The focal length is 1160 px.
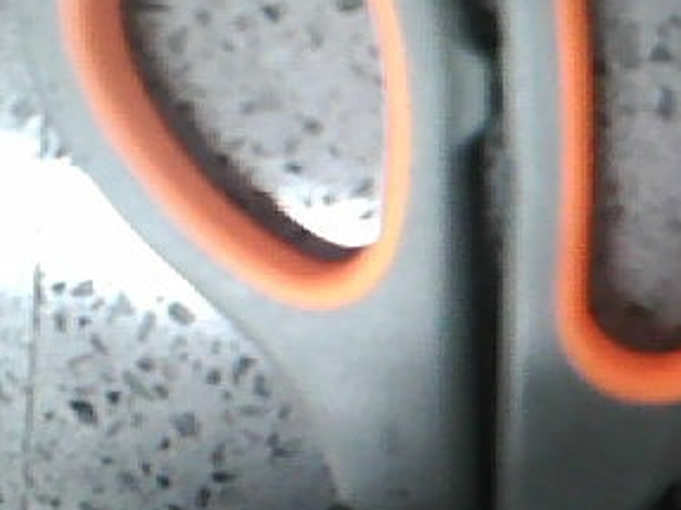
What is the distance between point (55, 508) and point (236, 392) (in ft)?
0.078

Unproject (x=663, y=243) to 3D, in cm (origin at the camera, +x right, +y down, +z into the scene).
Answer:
(3.1, -0.1, 11.0)

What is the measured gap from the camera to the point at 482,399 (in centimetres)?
10.9

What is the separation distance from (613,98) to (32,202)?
0.192ft

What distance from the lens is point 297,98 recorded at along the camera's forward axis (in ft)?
0.375

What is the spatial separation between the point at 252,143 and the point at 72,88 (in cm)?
1.7

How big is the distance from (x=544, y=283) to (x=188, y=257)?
0.033 m

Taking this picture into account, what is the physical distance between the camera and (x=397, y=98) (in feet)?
0.340

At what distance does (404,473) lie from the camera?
10.7 cm

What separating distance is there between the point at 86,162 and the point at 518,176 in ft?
0.133

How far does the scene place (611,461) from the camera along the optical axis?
0.336 ft

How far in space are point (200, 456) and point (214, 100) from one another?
3.7 cm

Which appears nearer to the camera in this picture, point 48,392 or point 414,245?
point 414,245

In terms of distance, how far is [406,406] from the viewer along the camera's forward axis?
0.106 m

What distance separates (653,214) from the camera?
11.0cm

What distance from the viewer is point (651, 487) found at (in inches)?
4.04

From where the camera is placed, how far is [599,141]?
0.358 ft

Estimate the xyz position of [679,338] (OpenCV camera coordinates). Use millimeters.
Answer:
(33, 8, 111)

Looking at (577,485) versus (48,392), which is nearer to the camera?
(577,485)

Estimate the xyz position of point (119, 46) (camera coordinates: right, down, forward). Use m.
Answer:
(-0.020, -0.020, 0.115)

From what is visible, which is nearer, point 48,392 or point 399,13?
point 399,13
